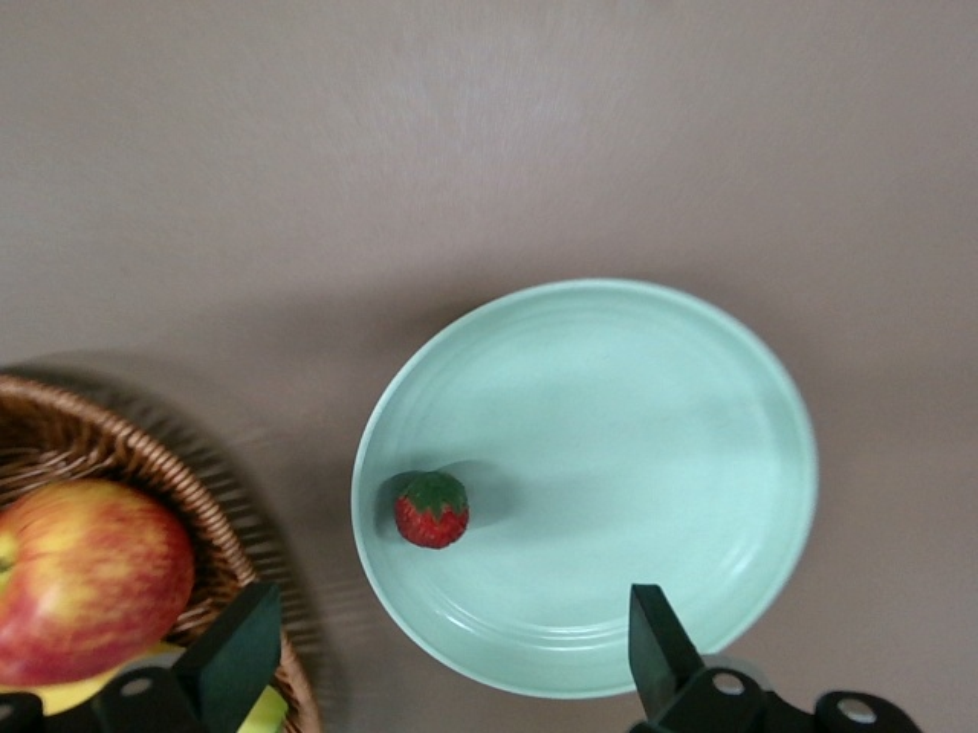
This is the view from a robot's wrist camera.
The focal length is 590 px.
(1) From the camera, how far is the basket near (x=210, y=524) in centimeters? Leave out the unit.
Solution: 23.8
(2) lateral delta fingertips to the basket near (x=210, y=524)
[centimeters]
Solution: left: 10.4
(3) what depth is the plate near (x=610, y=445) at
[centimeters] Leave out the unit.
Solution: 27.0
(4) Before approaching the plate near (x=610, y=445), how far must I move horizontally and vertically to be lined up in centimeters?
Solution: right: 6.3 and up: 2.0
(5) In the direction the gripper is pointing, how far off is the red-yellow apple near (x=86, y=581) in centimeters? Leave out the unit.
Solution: 3.7
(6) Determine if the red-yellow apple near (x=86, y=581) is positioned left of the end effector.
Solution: yes
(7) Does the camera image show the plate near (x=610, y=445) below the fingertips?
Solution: no
